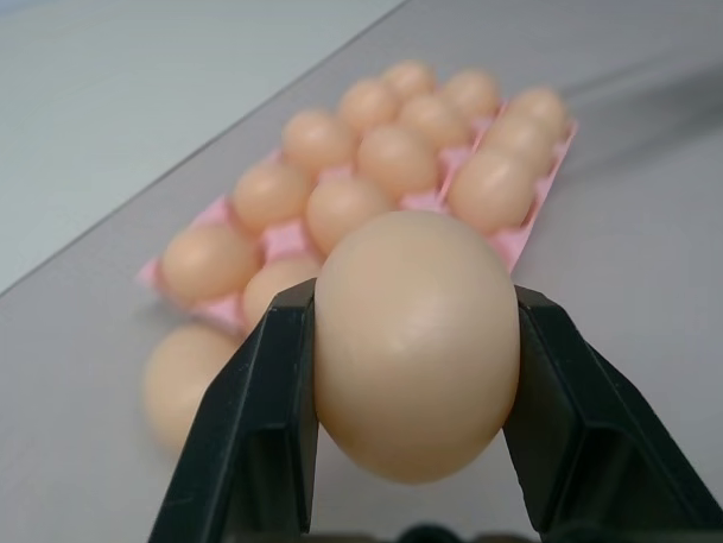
Give me the range from the camera to the surface at column 289, row 328.
Options: 3 in | 2 in
Answer: 3 in
I want to know how far the surface at column 473, row 231 is from the camera.
Options: 4 in | 7 in
Answer: 4 in
What's the difference between how far the surface at column 208, row 266 is and how far the surface at column 411, row 277 is from the camera?
Options: 4 in | 2 in
Answer: 4 in
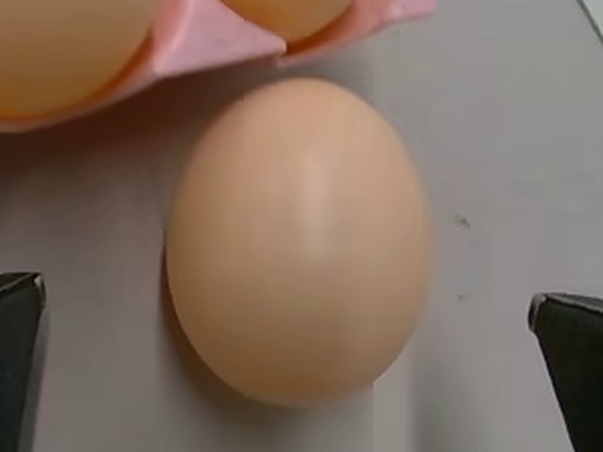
Give me the range from the camera to the surface at column 599, row 192.
Options: 5 in | 7 in
Answer: 7 in
I want to know how far the surface at column 23, row 55 is from the camera.
Options: 2 in | 3 in
Answer: 3 in
What's the difference between how far the surface at column 495, row 267 is and how far the surface at column 109, row 444 is from the camera? Roughly is fine.
Answer: 2 in
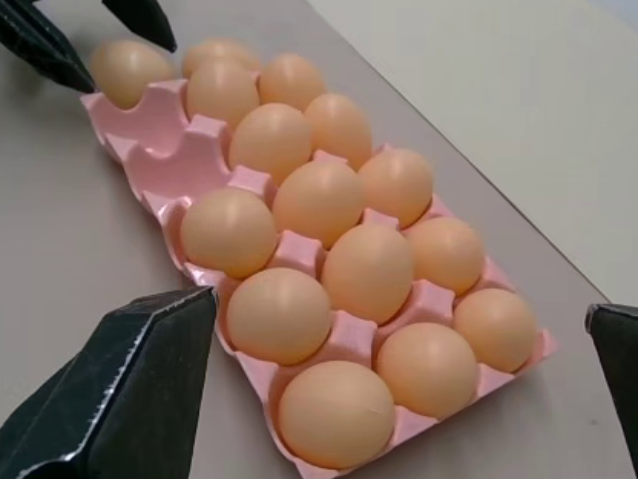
Give me the range from the camera to the surface at column 465, row 277.
Options: 11 in | 6 in | 3 in
Answer: 11 in
I want to know how far the surface at column 120, row 192 is from the camera.
Options: 13 in | 24 in | 7 in
Answer: 13 in
What's the difference between how far the surface at column 431, row 251 is and how far the surface at column 135, row 310 is from the camera?
Options: 8 in | 5 in | 3 in
Answer: 8 in
